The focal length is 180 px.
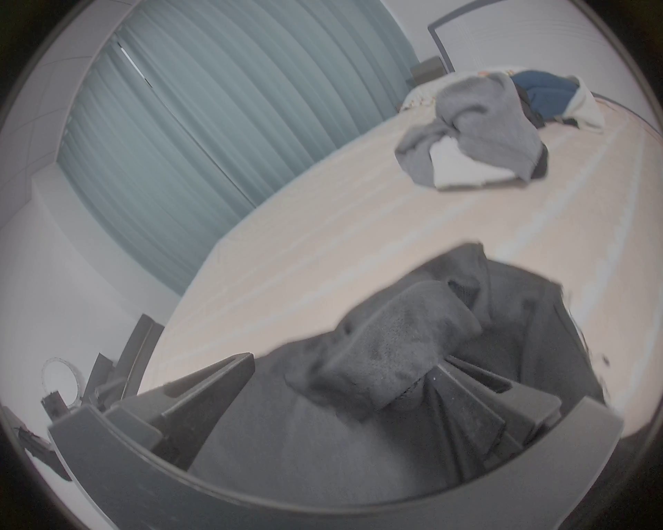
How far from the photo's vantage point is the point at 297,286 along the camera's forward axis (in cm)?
24.3

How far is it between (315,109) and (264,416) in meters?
1.459

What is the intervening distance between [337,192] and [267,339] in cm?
34.0

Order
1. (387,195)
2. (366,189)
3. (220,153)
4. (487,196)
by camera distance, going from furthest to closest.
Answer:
(220,153), (366,189), (387,195), (487,196)

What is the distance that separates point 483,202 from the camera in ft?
0.501

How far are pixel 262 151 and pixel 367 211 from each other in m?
1.237

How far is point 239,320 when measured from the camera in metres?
0.272

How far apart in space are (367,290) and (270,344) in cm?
13.1

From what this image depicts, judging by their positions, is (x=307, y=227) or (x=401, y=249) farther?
(x=307, y=227)

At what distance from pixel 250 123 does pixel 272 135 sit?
0.608 ft

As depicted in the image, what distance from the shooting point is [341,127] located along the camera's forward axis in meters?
1.065

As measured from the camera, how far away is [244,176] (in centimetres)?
119.4

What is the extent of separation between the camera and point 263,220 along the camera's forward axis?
2.158 feet

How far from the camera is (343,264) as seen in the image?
0.720ft

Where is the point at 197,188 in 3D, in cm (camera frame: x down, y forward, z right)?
(-62.1, 117.2, -107.5)

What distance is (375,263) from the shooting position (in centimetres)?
19.0

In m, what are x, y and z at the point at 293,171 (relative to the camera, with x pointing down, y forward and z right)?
(-0.695, 1.227, -0.278)

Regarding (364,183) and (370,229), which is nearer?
(370,229)

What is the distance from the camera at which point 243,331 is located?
245 mm

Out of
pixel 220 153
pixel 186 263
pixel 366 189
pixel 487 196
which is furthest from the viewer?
pixel 186 263

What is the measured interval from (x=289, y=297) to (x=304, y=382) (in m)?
0.132

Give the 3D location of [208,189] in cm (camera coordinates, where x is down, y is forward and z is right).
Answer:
(-60.7, 119.5, -98.3)

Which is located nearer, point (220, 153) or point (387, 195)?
point (387, 195)
